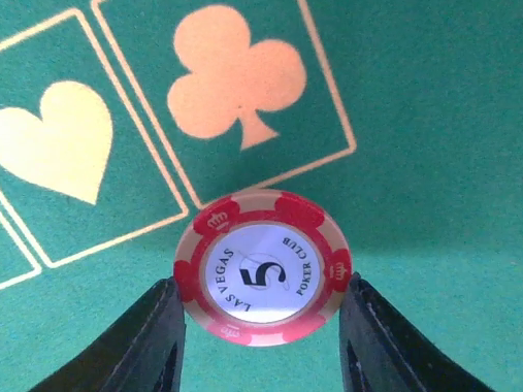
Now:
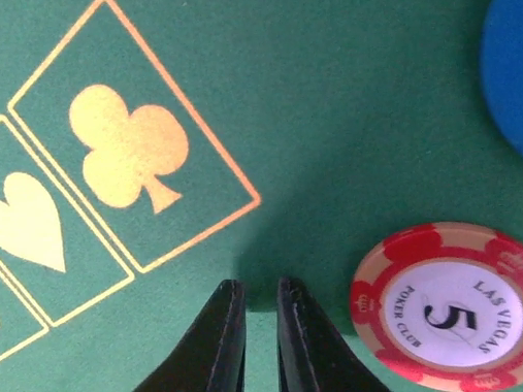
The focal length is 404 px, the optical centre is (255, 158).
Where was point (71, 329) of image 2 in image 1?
[76, 270]
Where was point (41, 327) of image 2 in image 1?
[31, 269]
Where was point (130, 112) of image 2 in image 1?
[252, 43]
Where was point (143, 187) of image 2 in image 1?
[238, 120]
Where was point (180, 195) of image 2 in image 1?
[276, 134]
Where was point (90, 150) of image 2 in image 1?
[187, 72]
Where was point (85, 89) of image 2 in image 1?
[207, 6]
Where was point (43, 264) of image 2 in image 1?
[66, 193]
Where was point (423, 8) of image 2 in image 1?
out of view
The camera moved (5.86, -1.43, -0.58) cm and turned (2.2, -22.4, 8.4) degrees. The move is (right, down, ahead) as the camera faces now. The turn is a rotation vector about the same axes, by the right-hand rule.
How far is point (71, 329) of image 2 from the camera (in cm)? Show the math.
In image 1: (76, 270)
Lens distortion: small
Corrected for the turn = (76, 270) rotated by (-2.2, 22.4, -8.4) degrees = (261, 290)
Shift in x = 261 - 71 = 190 px
Pixels from centre = 261 - 255 = 6 px
Depth = (focal length × move right - pixels from centre × move ahead) / shift = (404 × 5.86 - 6 × (-0.58)) / 190 = (2367.44 - (-3.48)) / 190 = 2370.92 / 190 = 12.5 cm
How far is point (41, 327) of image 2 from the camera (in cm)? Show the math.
In image 1: (31, 269)
Lens distortion: small
Corrected for the turn = (31, 269) rotated by (-2.2, 22.4, -8.4) degrees = (223, 290)
Shift in x = 223 - 41 = 182 px
Pixels from centre = 223 - 255 = -32 px
Depth = (focal length × move right - pixels from centre × move ahead) / shift = (404 × 5.86 - (-32) × (-0.58)) / 182 = (2367.44 - 18.56) / 182 = 2348.88 / 182 = 12.9 cm
